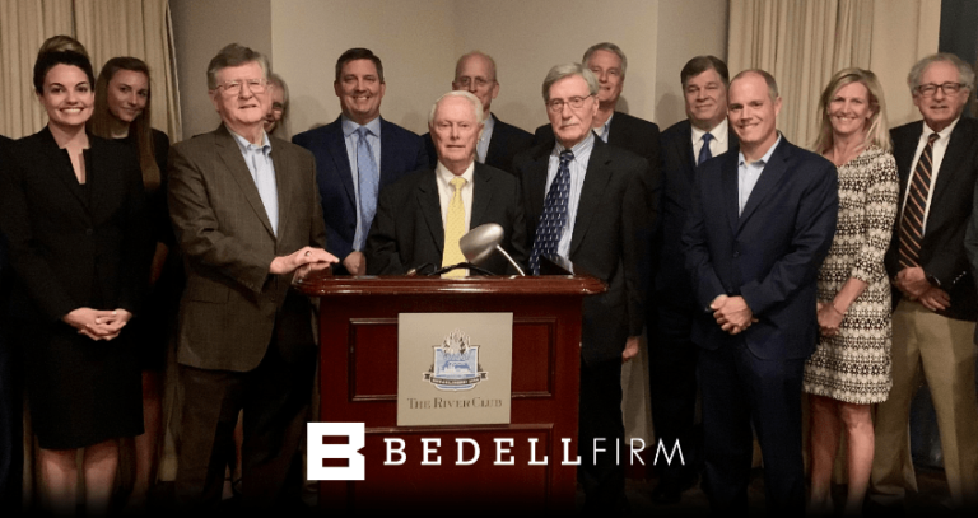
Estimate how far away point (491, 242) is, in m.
2.416
